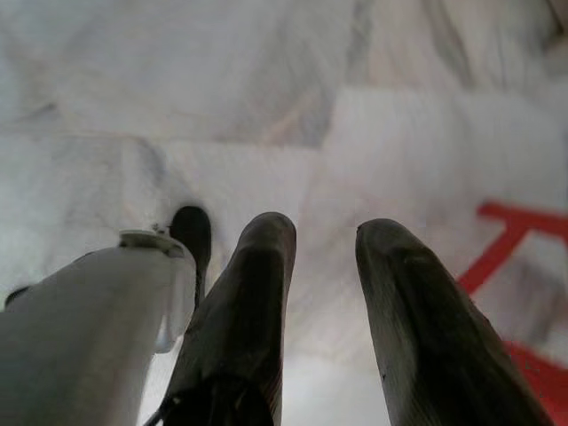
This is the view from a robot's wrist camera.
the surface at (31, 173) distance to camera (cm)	59.6
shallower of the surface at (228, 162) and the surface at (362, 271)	surface at (362, 271)
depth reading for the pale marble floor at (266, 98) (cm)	63.9
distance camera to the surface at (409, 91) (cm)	68.0
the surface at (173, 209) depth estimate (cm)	62.9
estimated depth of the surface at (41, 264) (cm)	60.8
